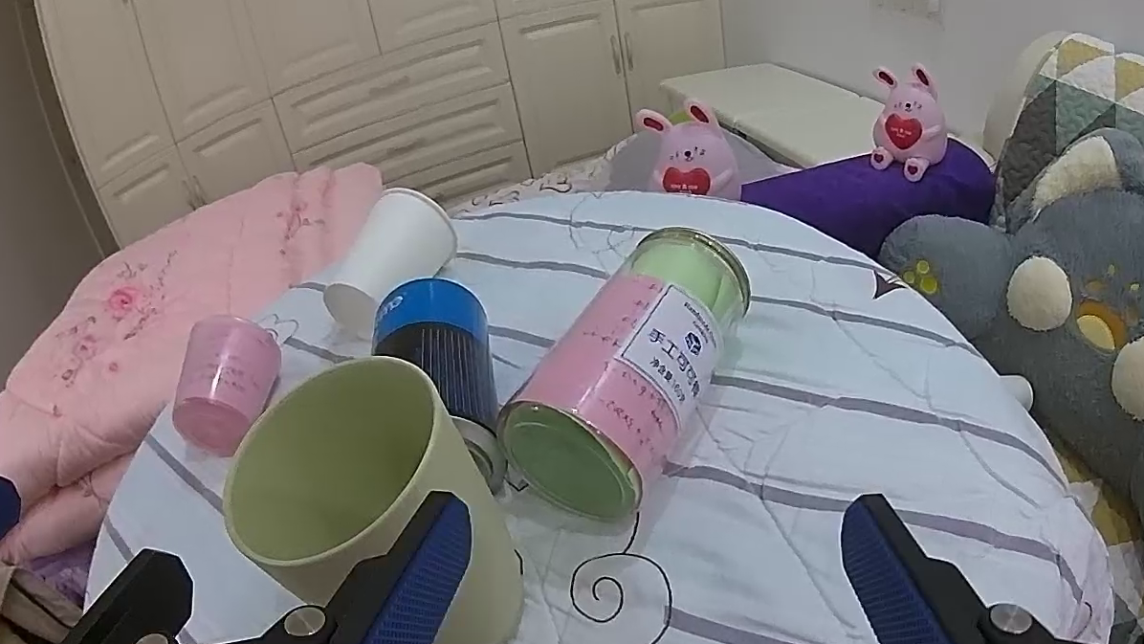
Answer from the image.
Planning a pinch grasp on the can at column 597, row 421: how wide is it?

about 0.060m

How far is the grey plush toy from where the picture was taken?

about 0.490m

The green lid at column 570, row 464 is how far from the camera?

about 0.220m

